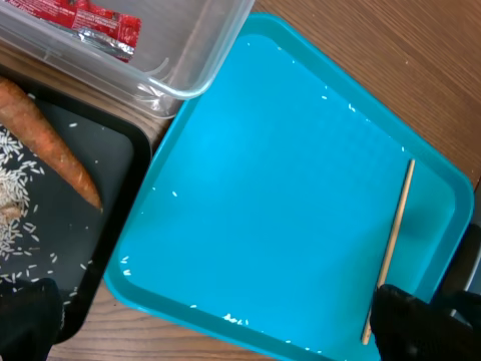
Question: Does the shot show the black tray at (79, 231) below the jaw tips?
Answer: no

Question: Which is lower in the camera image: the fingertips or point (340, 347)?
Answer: point (340, 347)

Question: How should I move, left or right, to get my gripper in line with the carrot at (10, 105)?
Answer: left

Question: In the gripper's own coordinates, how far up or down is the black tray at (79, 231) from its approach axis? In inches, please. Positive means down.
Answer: 3.6

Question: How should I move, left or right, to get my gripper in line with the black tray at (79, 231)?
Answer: left

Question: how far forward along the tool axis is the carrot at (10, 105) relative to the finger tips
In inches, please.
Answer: 6.4

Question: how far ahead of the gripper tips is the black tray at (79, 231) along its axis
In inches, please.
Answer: 6.5

